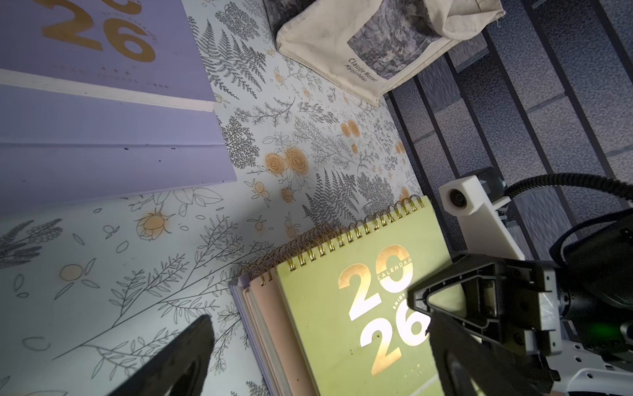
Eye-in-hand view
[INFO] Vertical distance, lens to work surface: 8.0 inches
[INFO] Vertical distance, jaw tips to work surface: 5.0 inches
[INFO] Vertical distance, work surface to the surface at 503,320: 6.3 inches
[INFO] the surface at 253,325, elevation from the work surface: 0.7 inches
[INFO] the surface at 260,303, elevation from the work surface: 1.2 inches
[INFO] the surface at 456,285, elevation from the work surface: 5.4 inches
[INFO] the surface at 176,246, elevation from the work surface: 0.0 inches
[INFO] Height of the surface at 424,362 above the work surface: 3.9 inches
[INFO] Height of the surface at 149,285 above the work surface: 0.0 inches
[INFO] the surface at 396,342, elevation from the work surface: 3.7 inches
